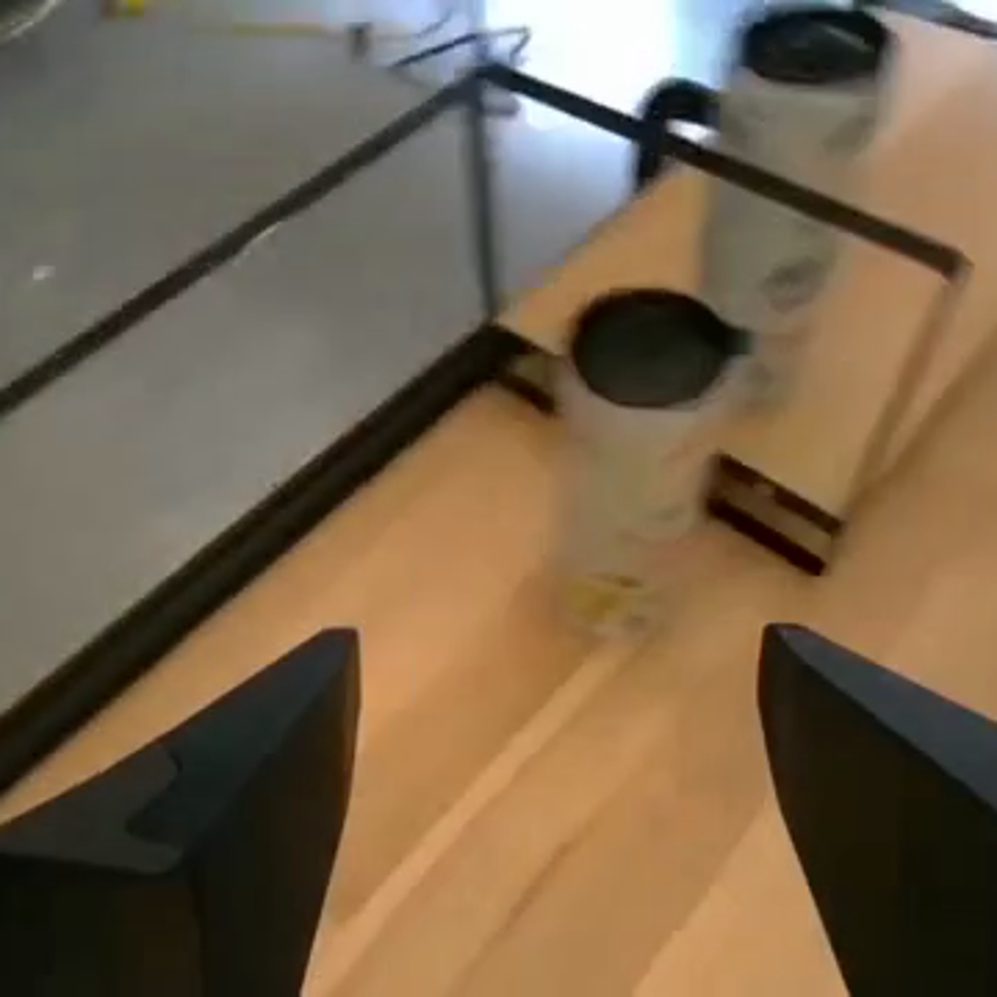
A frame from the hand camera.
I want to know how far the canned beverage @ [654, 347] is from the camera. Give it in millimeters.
approx. 285 millimeters

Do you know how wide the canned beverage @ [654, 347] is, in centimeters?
approx. 5 centimeters

